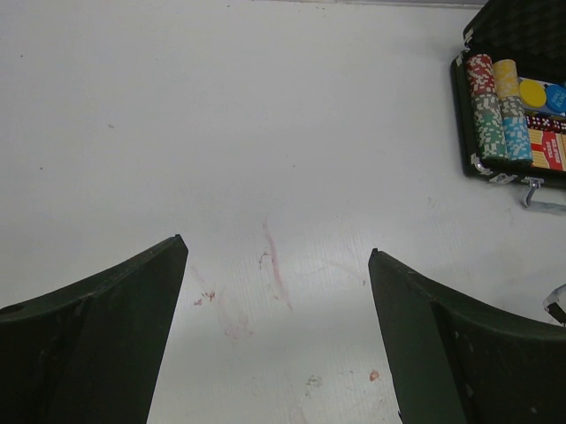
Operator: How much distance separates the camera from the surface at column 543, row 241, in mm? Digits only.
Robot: 510
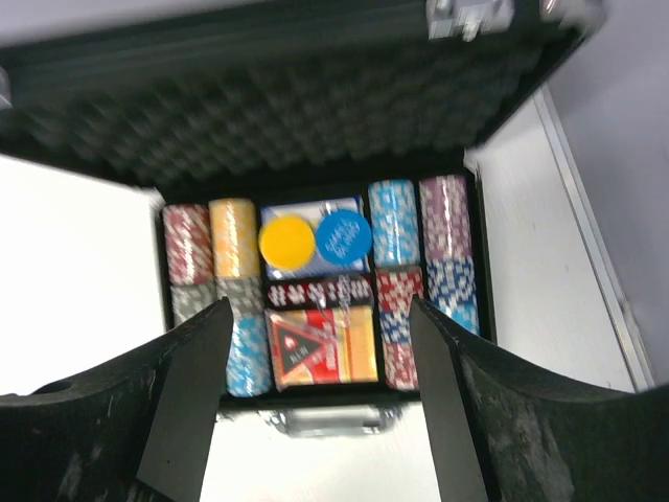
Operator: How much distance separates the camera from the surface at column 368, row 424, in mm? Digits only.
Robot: 393
